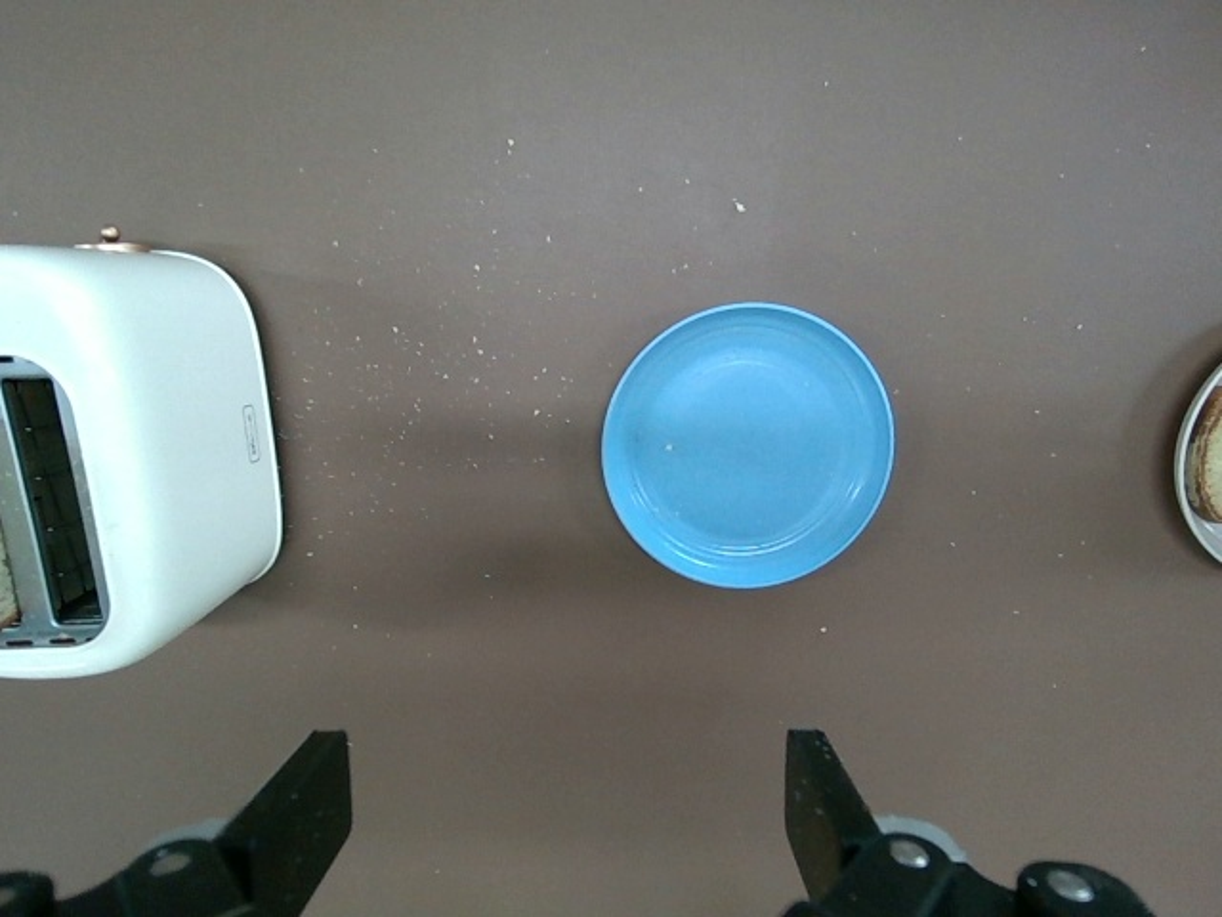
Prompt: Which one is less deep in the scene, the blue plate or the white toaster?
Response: The white toaster

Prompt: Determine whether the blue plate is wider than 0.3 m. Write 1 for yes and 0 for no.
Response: 0

